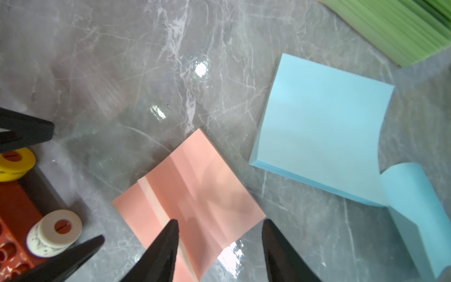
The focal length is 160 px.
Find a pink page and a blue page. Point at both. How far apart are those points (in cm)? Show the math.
Pink page: at (193, 191), depth ~ 11.8 cm
Blue page: at (317, 144), depth ~ 10.4 cm
Gap in the image plane ~ 9.1 cm
Depth gap = 11.8 - 10.4 = 1.4 cm
Distance = sqrt(gap in the image plane**2 + depth gap**2) = sqrt(9.1**2 + 1.4**2) = 9.2 cm
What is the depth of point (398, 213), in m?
0.111
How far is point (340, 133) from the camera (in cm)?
10.6
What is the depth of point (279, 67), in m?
0.109
